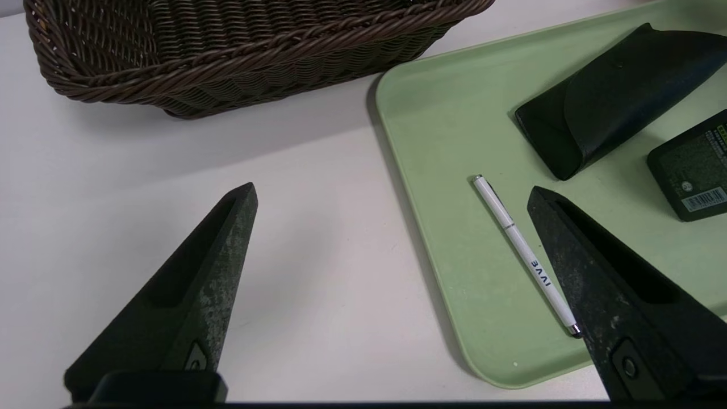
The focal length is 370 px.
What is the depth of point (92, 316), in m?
0.271
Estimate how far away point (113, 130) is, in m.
0.315
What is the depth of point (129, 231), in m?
0.290
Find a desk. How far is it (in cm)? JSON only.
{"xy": [318, 238], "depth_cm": 28.8}
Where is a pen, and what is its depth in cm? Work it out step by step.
Position in the image: (526, 253)
Endpoints: (477, 175), (579, 337)
Span in the image = √((579 − 477)² + (337 − 175)²) = 191 px
Physical span ≈ 13.9 cm
Depth = focal length × physical span ÷ span in the image = 370 × 13.9 ÷ 191 = 26.9 cm
